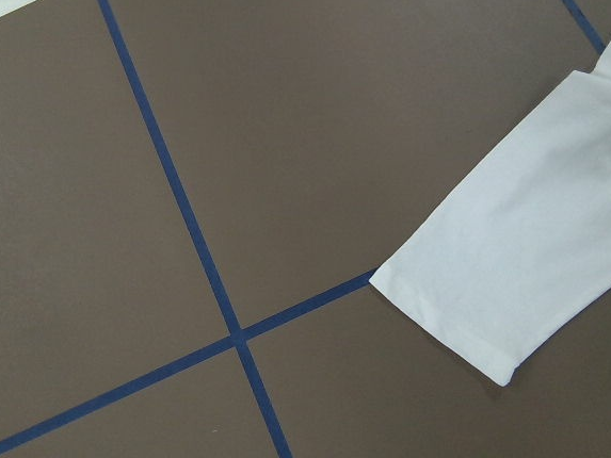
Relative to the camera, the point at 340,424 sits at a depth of 395 millimeters.
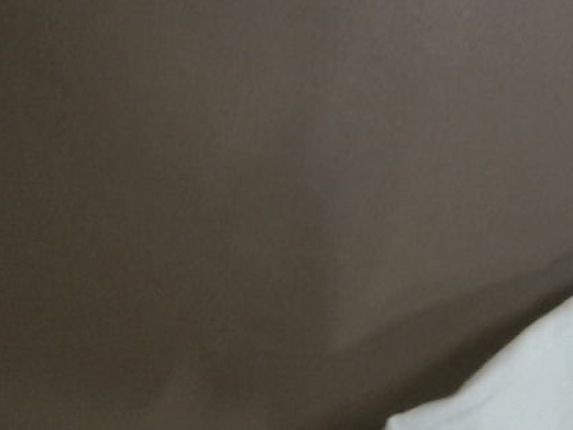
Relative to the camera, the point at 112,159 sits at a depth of 144 millimeters.
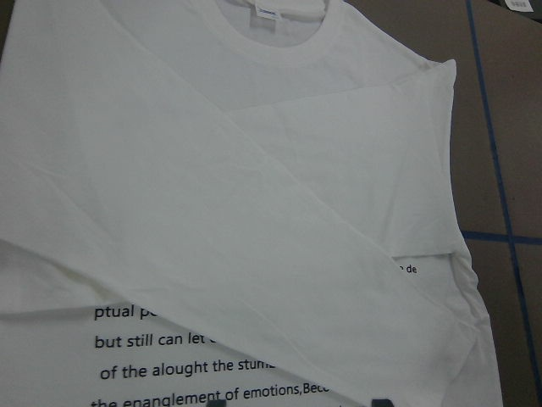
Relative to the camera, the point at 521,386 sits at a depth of 450 millimeters.
